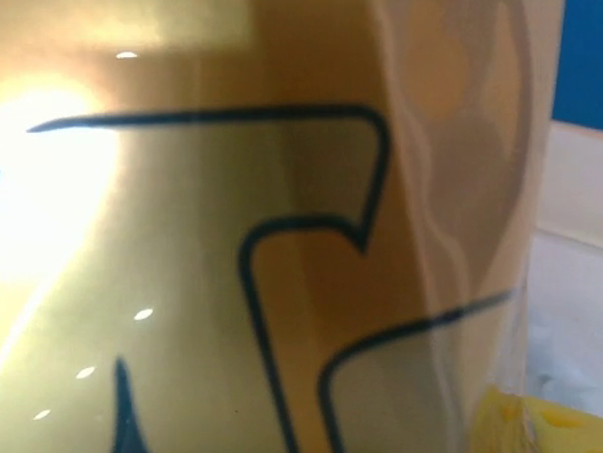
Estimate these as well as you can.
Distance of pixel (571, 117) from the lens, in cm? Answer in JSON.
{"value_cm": 48.0}
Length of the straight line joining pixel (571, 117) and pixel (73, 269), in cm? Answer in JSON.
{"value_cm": 51.8}
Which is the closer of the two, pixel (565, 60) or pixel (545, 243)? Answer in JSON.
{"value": "pixel (565, 60)"}
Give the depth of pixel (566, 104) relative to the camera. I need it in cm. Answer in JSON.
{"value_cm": 47.6}
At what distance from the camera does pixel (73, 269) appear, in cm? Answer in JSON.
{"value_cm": 5.5}
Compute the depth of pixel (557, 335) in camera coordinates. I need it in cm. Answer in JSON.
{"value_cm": 47.8}
